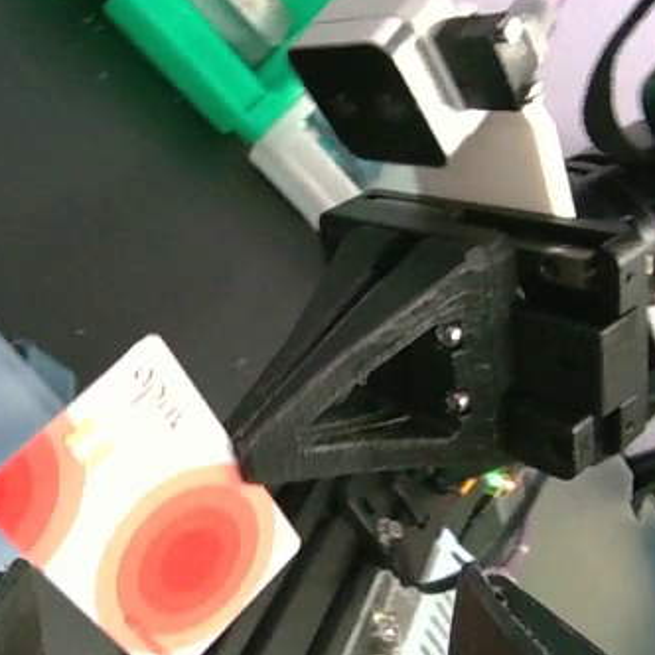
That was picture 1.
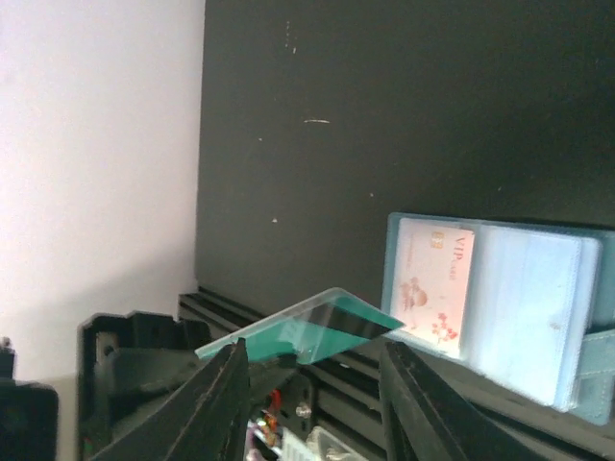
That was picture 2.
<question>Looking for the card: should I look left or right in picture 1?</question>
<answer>left</answer>
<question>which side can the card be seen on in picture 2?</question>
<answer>right</answer>
